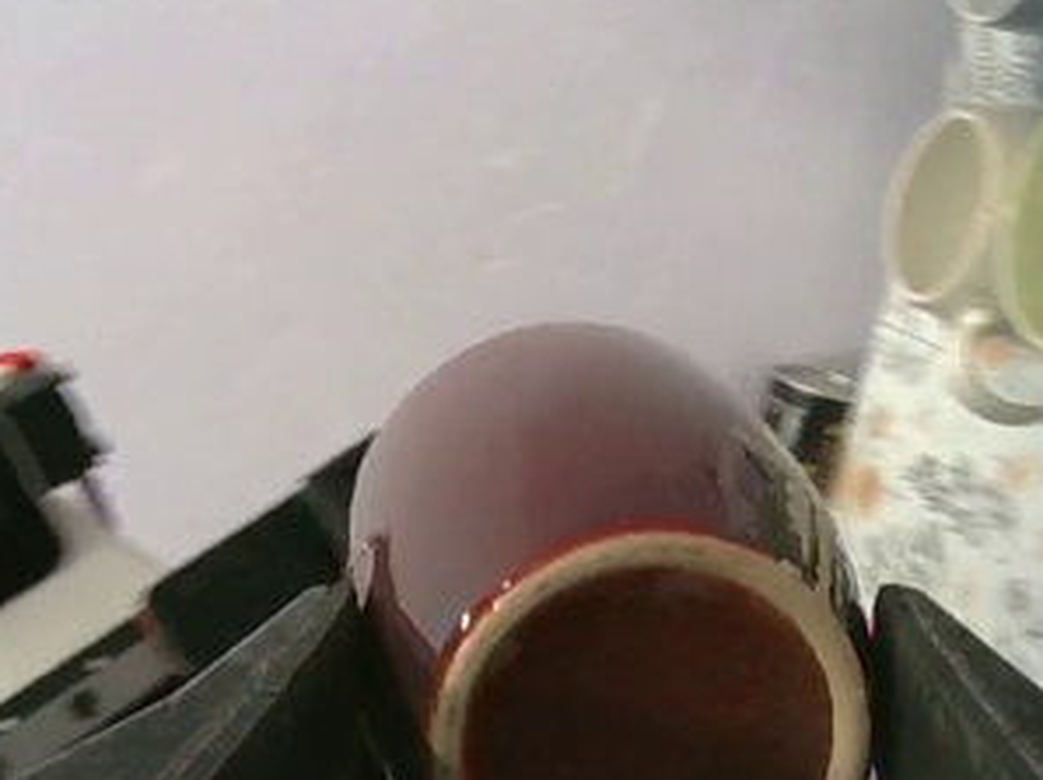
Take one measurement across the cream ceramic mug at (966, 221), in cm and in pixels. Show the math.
Physical size ≈ 12.3 cm
Opposite edges: (948, 113), (999, 421)
Apparent size = √((999 - 948)² + (421 - 113)²) = 312 px
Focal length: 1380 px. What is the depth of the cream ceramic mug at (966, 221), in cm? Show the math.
Distance = focal length · physical size / apparent size = 1380 · 12.3 / 312 = 54.4 cm
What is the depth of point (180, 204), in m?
0.711
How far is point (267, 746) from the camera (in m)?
0.104
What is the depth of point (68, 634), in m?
0.268
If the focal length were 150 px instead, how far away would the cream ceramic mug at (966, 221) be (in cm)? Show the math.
Distance = focal length · physical size / apparent size = 150 · 12.3 / 312 = 5.9 cm
